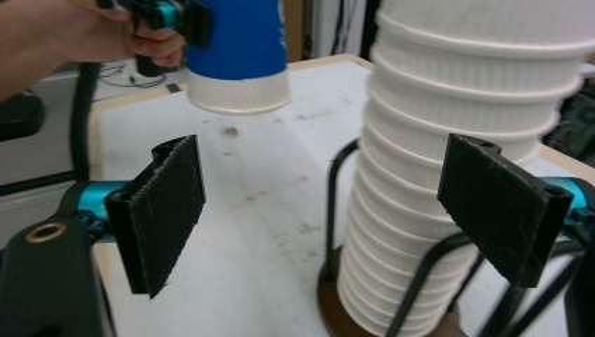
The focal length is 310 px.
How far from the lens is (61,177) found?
1.34 metres

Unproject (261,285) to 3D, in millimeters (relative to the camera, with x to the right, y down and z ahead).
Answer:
(-29, 97, 251)

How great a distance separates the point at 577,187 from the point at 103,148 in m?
0.47

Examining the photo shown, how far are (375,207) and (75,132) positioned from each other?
333 millimetres

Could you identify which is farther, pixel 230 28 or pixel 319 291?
pixel 319 291

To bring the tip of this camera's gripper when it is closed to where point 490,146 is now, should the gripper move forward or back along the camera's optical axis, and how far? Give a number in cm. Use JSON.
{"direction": "back", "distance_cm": 2.1}

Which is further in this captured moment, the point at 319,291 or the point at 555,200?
the point at 319,291

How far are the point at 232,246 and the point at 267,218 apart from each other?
46mm

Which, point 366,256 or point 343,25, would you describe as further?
point 343,25

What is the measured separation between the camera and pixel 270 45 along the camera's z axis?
194mm

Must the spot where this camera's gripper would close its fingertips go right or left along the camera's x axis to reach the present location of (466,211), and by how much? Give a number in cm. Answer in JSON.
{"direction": "right", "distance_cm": 4.3}

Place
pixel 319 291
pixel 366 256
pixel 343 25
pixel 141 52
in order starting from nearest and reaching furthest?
pixel 366 256, pixel 319 291, pixel 141 52, pixel 343 25

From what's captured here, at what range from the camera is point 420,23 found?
0.10m

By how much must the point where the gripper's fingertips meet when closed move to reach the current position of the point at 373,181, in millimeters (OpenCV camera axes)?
(29, 0, 39)

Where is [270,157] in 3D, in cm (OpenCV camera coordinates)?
(-3.5, -1.3, 39.3)

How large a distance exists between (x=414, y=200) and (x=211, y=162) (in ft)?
0.98

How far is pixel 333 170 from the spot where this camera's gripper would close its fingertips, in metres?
0.07

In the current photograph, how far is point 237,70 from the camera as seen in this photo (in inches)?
7.57

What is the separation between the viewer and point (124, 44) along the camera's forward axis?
272 millimetres

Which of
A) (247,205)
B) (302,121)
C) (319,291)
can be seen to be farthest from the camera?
(302,121)

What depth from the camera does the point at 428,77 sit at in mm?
109

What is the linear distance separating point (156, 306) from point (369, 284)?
167 mm

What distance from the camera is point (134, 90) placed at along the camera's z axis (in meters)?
1.78

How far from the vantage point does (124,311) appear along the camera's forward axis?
0.23 meters

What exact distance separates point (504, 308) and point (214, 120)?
0.43m

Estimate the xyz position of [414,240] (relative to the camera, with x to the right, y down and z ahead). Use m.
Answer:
(0.057, 0.035, 0.147)

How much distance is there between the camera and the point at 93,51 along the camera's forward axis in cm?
26.9
